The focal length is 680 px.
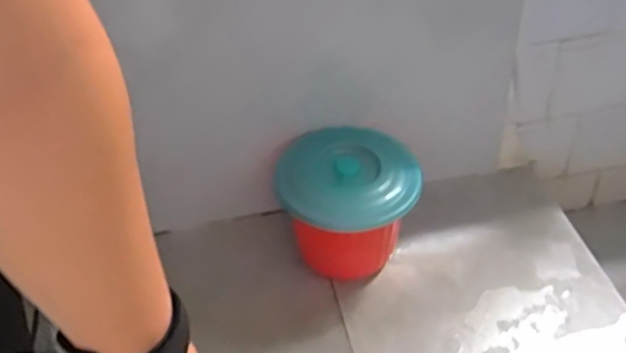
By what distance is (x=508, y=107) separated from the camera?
1102 millimetres

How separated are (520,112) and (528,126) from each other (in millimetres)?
54

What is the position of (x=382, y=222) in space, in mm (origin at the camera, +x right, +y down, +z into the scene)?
(94, 61, 912)

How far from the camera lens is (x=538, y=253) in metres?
1.038

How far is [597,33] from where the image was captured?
1.008m

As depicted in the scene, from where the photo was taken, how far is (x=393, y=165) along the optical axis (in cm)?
95.8

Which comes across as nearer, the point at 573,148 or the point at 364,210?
the point at 364,210

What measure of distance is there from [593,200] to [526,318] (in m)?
0.437

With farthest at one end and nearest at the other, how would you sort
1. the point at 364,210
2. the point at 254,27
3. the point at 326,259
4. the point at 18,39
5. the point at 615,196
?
the point at 615,196
the point at 254,27
the point at 326,259
the point at 364,210
the point at 18,39

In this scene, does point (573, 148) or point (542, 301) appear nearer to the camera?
point (542, 301)

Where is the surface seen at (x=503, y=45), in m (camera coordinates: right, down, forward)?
(0.300, -0.205, 1.053)

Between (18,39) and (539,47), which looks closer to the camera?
(18,39)

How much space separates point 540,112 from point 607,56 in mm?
187

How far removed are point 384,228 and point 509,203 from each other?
32.9cm

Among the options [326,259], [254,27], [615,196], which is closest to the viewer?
[326,259]

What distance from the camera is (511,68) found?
1065mm

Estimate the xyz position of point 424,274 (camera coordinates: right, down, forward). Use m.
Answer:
(0.174, 0.153, 1.060)

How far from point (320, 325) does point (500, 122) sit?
1.512 feet

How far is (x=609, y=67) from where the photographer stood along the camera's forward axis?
1168mm

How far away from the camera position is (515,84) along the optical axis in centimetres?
107.1

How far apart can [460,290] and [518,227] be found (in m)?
0.162

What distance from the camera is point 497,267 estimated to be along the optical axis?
1025 mm

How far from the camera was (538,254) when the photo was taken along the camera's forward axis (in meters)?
1.035
